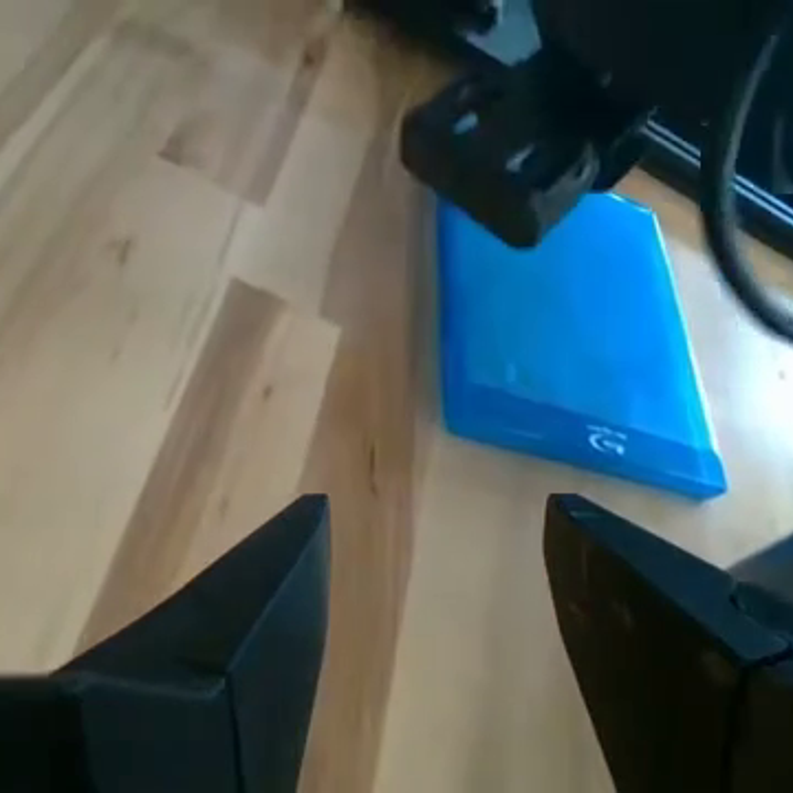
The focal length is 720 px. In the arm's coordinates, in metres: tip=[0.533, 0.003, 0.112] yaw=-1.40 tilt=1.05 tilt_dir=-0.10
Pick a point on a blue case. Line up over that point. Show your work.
Blue case: pixel (569, 377)
Where the gripper would land: (237, 691)
Offset right in the picture ≈ 0.118 m
Offset up in the picture ≈ 0.131 m
Picture right, in the arm's axes = (cos(yaw), sin(yaw)) = (cos(-1.40), sin(-1.40)) = (0.170, -0.985)
Picture up, in the arm's axes = (-sin(yaw), cos(yaw)) = (0.985, 0.170)
Move = offset right × picture right + offset up × picture up = 0.118 × (0.170, -0.985) + 0.131 × (0.985, 0.170) = (0.149, -0.094) m
Goal = tip + move = (0.533, 0.003) + (0.149, -0.094) = (0.682, -0.091) m
Length of the move = √(0.149² + (-0.094)²) = 0.176 m
Lined up before moving (within 0.02 m)? 0.176 ≥ 0.02, so no
